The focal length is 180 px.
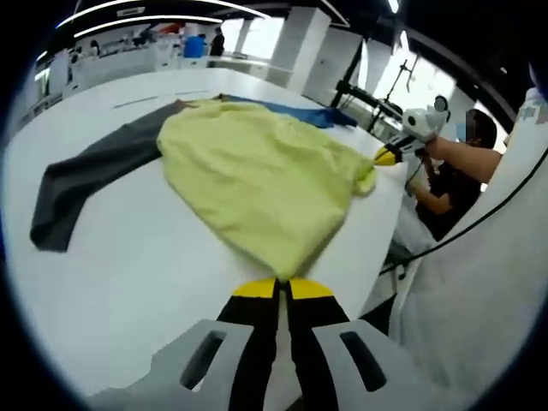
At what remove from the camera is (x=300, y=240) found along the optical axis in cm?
14.6

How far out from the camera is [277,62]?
3387mm

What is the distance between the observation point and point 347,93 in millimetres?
770

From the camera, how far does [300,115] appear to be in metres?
0.448

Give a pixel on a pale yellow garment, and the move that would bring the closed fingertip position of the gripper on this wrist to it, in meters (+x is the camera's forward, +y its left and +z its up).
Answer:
(257,171), offset (0.074, 0.024, 0.084)

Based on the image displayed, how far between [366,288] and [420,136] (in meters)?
0.344

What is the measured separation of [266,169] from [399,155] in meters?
0.291

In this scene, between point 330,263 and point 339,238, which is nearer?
point 330,263

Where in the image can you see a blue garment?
[300,116]

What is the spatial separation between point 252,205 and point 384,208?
205 mm

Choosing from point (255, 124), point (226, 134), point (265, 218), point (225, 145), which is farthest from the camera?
point (255, 124)

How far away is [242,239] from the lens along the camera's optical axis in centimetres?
14.2

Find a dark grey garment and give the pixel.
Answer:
[86,171]

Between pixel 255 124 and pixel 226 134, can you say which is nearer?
pixel 226 134

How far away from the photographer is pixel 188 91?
15.65 inches

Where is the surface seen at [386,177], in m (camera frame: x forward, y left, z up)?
(0.343, -0.228, 0.052)

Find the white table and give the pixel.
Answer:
[128, 265]

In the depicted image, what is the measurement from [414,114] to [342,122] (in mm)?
276

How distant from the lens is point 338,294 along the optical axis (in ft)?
0.438

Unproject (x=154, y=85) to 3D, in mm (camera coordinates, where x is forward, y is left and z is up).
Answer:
(408, 429, 395)

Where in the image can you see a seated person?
[449,188]

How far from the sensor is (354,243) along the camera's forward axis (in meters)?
0.179
